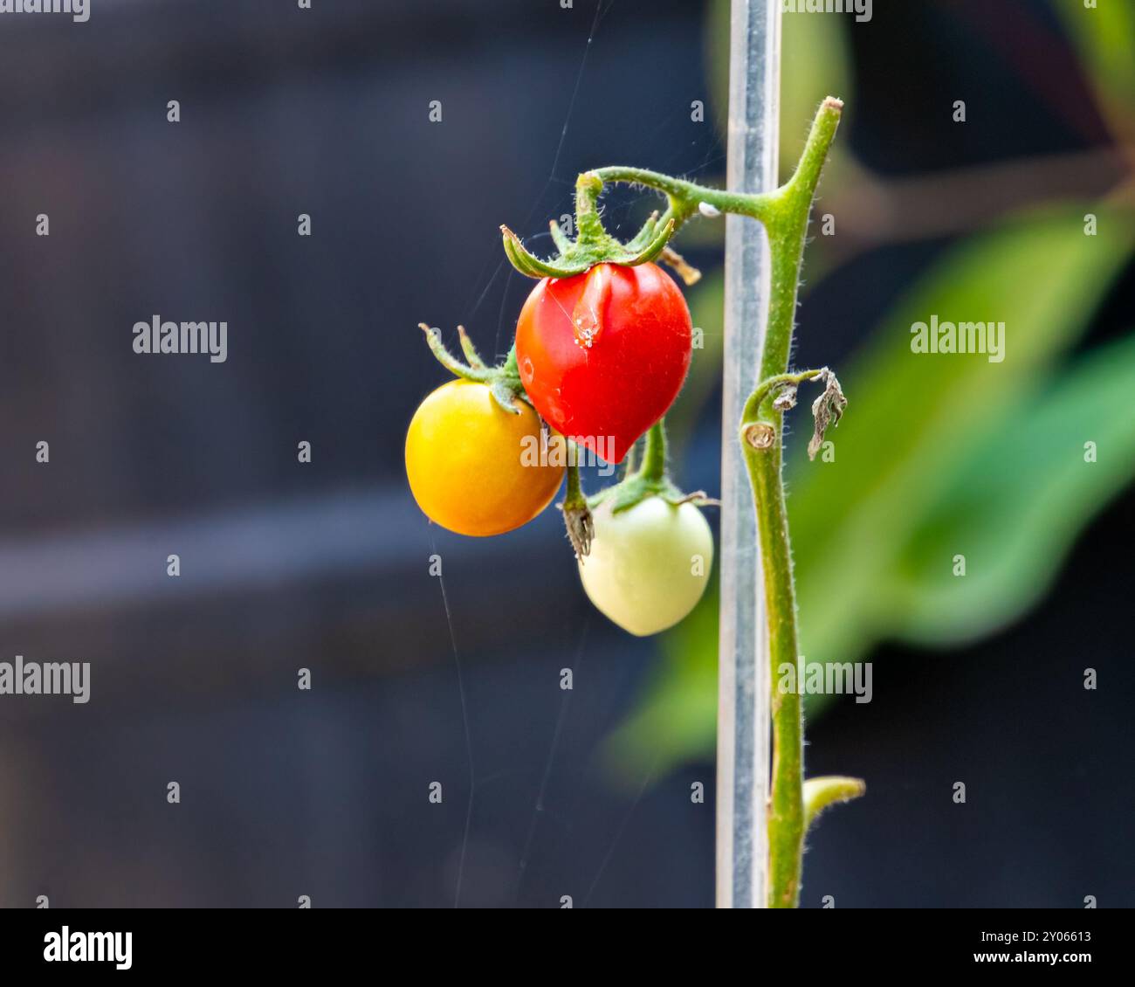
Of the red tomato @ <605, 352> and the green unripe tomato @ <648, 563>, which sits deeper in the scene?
green unripe tomato
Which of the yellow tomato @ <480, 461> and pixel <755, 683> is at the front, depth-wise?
yellow tomato @ <480, 461>
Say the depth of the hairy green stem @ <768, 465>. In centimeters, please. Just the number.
25
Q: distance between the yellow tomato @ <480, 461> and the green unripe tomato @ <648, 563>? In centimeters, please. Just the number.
4
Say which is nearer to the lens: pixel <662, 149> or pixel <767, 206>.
pixel <767, 206>
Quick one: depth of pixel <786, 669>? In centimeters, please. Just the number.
26
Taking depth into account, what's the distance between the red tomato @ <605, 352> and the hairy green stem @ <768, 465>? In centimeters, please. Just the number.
3
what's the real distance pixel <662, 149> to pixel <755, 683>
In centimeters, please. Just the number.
8
